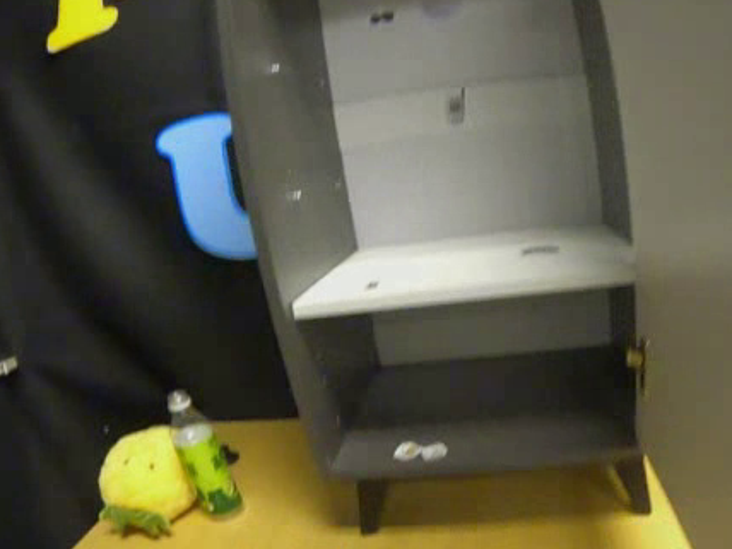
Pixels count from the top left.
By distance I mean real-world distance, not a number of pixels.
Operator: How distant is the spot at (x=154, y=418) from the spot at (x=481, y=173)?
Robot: Around 30.8 inches, point to point.
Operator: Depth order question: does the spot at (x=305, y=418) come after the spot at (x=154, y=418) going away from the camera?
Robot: No
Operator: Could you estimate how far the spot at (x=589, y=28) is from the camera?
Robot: Somewhere near 24.3 inches.
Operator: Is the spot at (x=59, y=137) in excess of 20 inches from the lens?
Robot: Yes
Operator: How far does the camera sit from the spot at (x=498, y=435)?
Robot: 21.5 inches or so.
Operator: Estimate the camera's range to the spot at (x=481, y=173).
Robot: The spot at (x=481, y=173) sits about 29.4 inches away.
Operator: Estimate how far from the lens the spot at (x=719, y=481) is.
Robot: That's 10.7 inches.
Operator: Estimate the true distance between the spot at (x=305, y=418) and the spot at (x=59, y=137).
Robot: Around 31.9 inches.
